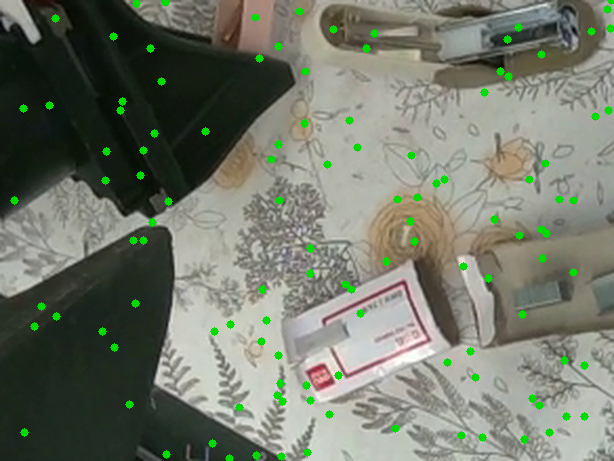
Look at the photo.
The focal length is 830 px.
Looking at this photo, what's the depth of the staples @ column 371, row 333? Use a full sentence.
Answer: The camera sees the staples @ column 371, row 333 at a depth of 33.2 cm.
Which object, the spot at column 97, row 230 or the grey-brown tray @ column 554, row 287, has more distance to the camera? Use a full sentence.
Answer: Out of the spot at column 97, row 230 and the grey-brown tray @ column 554, row 287, the one further from the camera is the spot at column 97, row 230.
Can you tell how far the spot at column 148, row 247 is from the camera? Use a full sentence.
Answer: The spot at column 148, row 247 has a depth from the camera of 14.2 cm.
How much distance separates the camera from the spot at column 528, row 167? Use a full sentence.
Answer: The spot at column 528, row 167 lies at roughly 31.9 cm from the camera.
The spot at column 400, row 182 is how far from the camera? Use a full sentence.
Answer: The distance from the camera to the spot at column 400, row 182 is 35.1 cm.
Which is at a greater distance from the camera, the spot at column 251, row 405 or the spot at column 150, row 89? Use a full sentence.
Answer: Comparing the spot at column 251, row 405 with the spot at column 150, row 89, the object at greater depth is the spot at column 251, row 405.
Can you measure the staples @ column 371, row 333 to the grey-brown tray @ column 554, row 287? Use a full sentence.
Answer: Measured point to point, the staples @ column 371, row 333 and the grey-brown tray @ column 554, row 287 are 7.6 cm apart.
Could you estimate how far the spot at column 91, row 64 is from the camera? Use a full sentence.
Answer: The range from the camera to the spot at column 91, row 64 is 29.1 cm.
